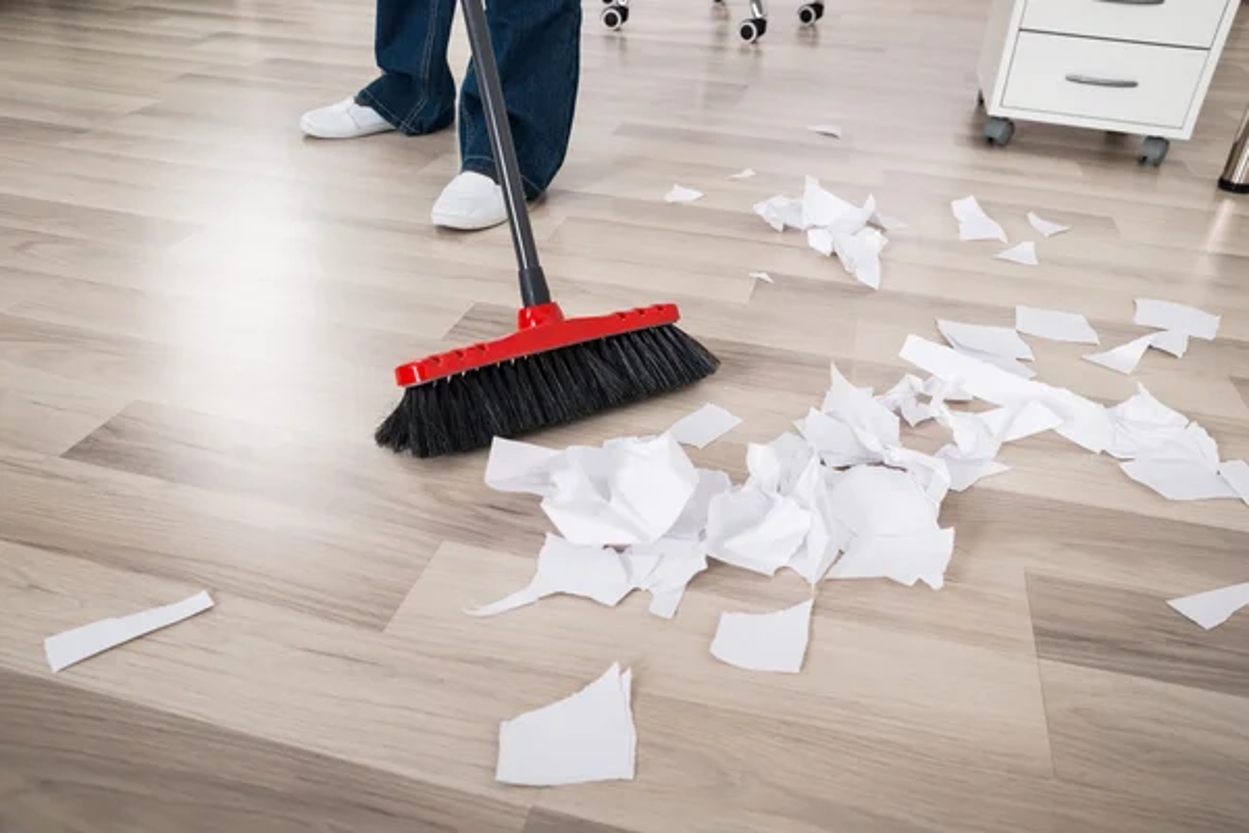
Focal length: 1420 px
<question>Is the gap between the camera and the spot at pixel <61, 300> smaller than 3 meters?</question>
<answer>yes</answer>
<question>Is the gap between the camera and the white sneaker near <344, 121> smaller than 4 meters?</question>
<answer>yes</answer>
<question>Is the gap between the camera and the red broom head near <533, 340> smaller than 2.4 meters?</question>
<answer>yes</answer>
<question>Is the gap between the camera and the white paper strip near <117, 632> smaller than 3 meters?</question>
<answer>yes</answer>
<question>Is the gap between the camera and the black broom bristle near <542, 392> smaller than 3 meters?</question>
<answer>yes</answer>
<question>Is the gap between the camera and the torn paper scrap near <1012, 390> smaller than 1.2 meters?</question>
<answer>no</answer>
